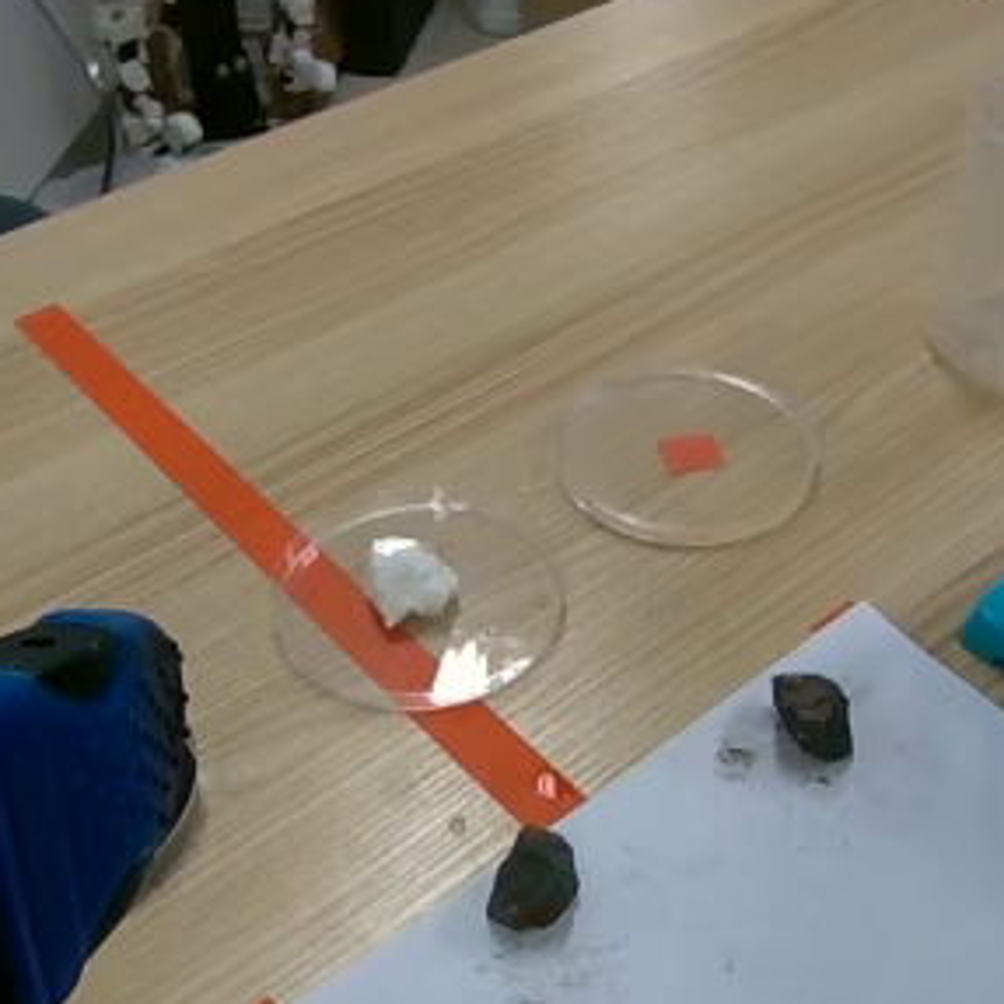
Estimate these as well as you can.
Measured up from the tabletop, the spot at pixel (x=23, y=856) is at 0.232 m.
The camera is 0.315 m above the tabletop.
